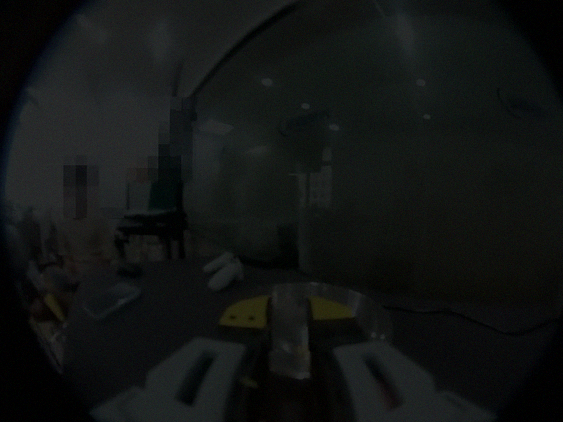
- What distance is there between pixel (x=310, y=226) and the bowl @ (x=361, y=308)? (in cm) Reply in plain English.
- My estimate is 42 cm.
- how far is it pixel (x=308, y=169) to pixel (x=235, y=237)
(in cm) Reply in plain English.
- Around 57 cm, point to point.
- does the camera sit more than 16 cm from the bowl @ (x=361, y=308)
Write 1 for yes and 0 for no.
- 1
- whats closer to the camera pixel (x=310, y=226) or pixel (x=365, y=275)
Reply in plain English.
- Pixel (x=365, y=275) is closest.
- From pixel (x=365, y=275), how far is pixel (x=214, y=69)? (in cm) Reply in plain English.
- Looks like 206 cm.
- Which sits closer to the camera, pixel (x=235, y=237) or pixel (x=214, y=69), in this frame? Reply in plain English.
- Pixel (x=235, y=237) is closer.
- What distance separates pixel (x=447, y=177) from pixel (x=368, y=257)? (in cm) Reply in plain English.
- It's about 31 cm.
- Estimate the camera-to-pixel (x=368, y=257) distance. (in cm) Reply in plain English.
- It's 49 cm away.
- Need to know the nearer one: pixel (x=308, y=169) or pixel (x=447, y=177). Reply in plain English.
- Pretty sure it's pixel (x=447, y=177).
